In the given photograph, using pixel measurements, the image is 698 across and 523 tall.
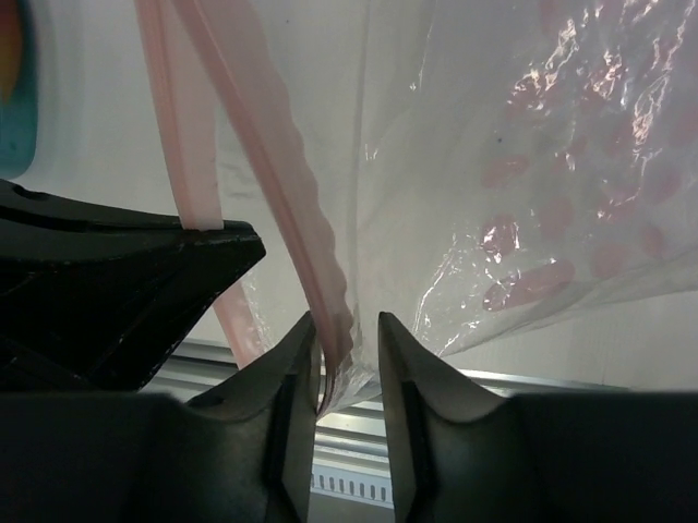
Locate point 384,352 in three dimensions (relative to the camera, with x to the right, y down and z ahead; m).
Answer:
(0.009, 0.024, 0.120)

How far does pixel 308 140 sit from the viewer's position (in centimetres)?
33.2

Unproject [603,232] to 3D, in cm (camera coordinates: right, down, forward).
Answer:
(17.6, -2.4, 29.8)

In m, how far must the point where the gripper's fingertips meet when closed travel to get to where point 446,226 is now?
0.197

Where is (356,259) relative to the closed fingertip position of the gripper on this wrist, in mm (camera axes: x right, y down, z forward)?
(4, -25, 205)

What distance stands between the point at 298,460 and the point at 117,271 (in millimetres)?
85

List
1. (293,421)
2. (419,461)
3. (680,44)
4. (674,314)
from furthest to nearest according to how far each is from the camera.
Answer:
(674,314) > (680,44) > (293,421) > (419,461)

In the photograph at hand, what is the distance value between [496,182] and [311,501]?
0.384m

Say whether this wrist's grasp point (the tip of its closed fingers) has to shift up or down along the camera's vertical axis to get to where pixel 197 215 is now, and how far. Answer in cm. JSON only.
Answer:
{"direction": "up", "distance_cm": 3.8}

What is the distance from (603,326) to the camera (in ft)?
1.049

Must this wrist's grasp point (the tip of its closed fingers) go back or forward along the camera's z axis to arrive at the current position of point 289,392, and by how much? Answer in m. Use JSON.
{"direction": "back", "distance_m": 0.068}

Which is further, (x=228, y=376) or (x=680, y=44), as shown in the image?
(x=228, y=376)

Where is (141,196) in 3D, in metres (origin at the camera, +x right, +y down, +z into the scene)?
(-0.197, -0.065, 0.394)

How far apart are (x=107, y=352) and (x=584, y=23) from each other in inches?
12.26

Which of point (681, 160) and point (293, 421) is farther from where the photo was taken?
point (681, 160)

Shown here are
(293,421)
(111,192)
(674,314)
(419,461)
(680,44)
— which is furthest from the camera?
(111,192)

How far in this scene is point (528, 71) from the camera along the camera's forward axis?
0.277 m

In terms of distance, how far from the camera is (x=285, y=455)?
7.1 centimetres

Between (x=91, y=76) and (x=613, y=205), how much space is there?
16.97 inches

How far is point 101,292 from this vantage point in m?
0.133

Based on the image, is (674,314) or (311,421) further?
(674,314)

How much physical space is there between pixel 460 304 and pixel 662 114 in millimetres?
183

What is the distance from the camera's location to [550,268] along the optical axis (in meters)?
0.315

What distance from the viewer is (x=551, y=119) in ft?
0.928

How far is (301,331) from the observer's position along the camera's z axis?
0.121 m

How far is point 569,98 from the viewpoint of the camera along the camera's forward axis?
27.6 cm

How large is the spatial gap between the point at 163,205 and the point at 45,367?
295 millimetres
